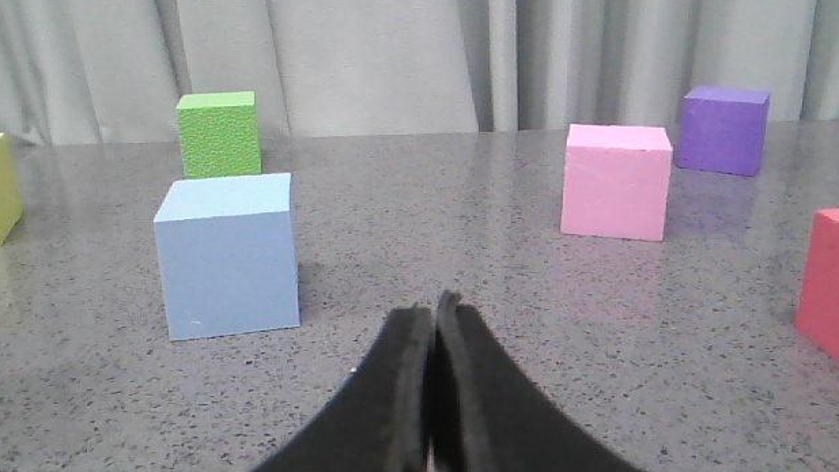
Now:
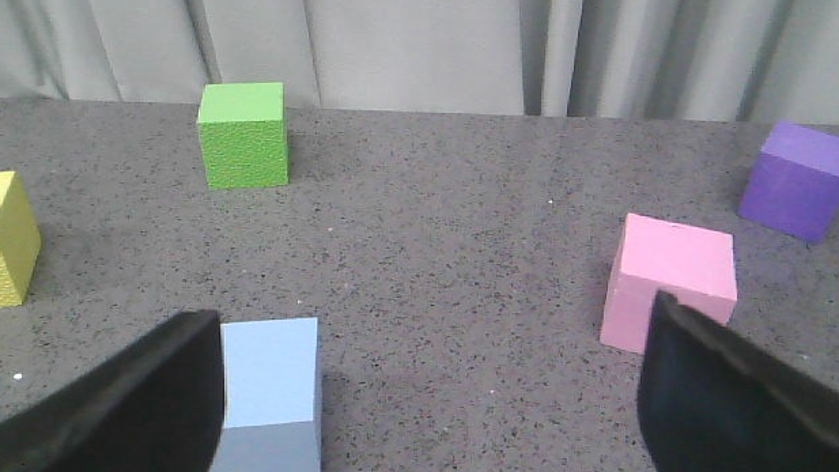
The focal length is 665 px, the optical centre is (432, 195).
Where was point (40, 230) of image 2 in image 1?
[21, 204]
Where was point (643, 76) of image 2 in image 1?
[581, 95]
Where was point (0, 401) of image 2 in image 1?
out of view
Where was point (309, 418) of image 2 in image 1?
[285, 210]
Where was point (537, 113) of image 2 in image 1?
[491, 130]
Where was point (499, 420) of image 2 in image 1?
[470, 277]
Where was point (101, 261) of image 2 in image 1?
[79, 220]
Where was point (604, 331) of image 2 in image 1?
[563, 218]
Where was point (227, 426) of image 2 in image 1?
[203, 217]
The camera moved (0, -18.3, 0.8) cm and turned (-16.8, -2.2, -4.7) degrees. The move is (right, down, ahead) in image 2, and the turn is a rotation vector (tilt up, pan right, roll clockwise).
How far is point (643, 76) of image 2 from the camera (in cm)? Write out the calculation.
Match in image 1: (581, 95)
Lens distortion: small
Without the rotation = (581, 95) rotated by (16.8, 2.2, 4.7) degrees = (640, -106)
Parallax in y = -106 − 76 = -182 px
Pixels from centre = -106 − 195 = -301 px
Depth = (focal length × move down − pixels from centre × move ahead) / parallax = (665 × (-18.3) − (-301) × 0.8) / (-182) = (-12169.5 − (-240.8)) / (-182) = -11928.7 / (-182) = 65.5 cm
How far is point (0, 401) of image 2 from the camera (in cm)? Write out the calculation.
Match in image 1: out of view, so can't triangulate
Estimated depth ≈ 36.1 cm
